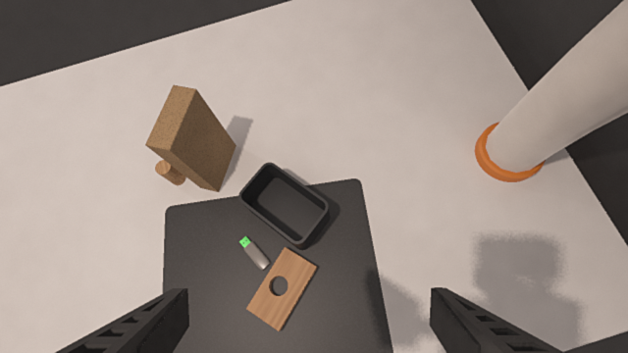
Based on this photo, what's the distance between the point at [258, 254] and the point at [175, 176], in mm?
171
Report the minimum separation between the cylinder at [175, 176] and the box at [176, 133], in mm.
29
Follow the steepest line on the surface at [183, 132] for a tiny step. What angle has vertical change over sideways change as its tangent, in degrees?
89
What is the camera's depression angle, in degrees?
69
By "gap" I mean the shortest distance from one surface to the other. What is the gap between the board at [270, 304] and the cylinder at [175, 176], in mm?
194
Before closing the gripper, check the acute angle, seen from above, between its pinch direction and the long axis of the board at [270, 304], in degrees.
58
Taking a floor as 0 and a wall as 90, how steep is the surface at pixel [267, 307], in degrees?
0
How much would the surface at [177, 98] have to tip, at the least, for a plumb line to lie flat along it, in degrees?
90
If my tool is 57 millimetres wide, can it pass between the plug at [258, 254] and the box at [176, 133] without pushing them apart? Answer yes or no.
Yes
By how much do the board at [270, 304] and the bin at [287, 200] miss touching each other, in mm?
8
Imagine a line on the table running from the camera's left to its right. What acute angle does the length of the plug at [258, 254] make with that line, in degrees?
47
